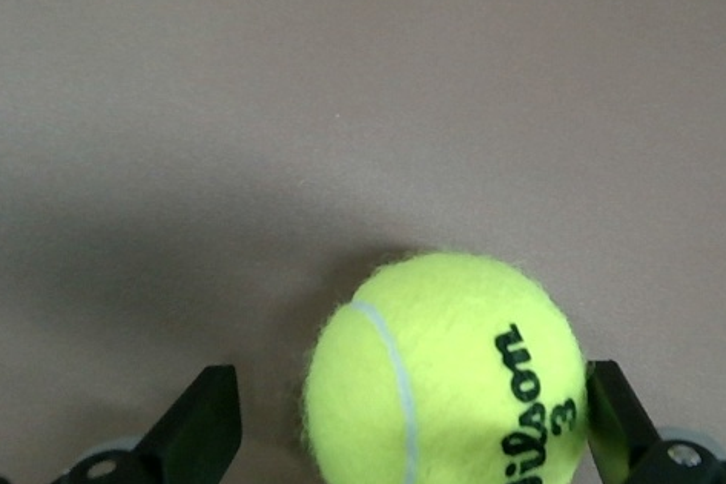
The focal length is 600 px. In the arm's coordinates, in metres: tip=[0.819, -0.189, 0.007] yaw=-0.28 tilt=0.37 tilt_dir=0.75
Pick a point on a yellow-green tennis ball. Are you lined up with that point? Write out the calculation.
Yellow-green tennis ball: at (444, 395)
Spot straight below the gripper: (414, 395)
Offset right in the image: about 0.000 m
Offset up in the image: about 0.006 m
Image right, in the arm's axes = (cos(yaw), sin(yaw)) = (cos(-0.28), sin(-0.28)) = (0.961, -0.276)
Image up, in the arm's axes = (-sin(yaw), cos(yaw)) = (0.276, 0.961)
Move = offset right * image right + offset up * image up = 0.000 * (0.961, -0.276) + 0.006 * (0.276, 0.961) = (0.002, 0.006) m
New position = tip + move = (0.819, -0.189) + (0.002, 0.006) = (0.821, -0.183) m
Distance to move = sqrt(0.002^2 + 0.006^2) = 0.006 m
Lined up (within 0.02 m)? 0.006 < 0.02, so yes
